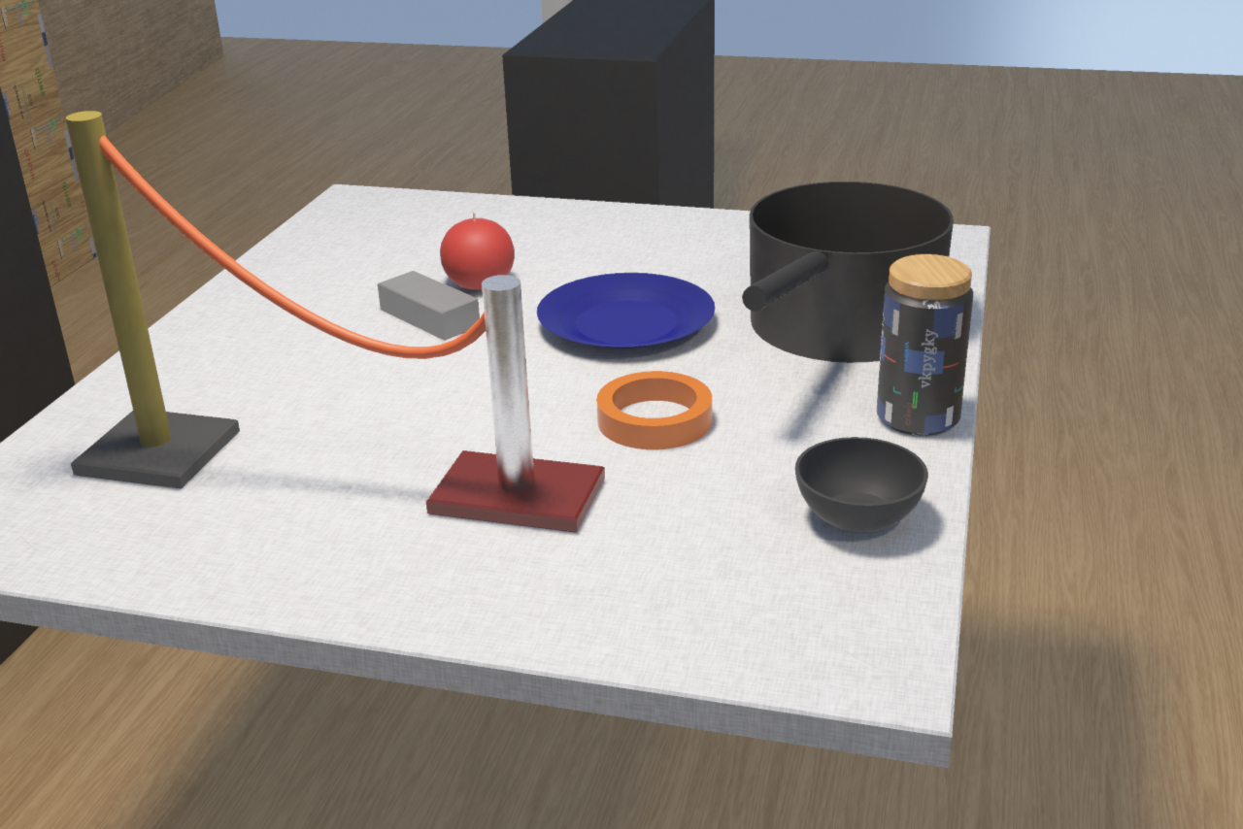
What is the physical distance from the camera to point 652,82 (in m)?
2.75

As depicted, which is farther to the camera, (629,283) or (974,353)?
(629,283)

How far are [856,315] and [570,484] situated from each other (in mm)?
356

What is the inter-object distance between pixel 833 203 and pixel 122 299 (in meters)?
0.73

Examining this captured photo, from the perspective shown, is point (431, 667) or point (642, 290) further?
point (642, 290)

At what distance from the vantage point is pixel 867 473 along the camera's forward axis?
1123 mm

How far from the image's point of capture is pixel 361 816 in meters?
2.04

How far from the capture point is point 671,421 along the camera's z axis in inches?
46.95

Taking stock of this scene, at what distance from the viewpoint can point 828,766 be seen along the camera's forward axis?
2103 mm

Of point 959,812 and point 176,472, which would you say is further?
point 959,812

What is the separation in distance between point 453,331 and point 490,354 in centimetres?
35.2

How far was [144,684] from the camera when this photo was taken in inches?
91.27

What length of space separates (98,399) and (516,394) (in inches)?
18.88

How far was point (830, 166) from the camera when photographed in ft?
14.86

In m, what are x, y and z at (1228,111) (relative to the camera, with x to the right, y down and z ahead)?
(2.182, -1.090, 4.931)

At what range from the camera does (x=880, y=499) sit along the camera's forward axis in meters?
1.11

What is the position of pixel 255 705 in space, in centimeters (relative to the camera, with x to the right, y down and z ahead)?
(-60.3, 48.0, 226.5)
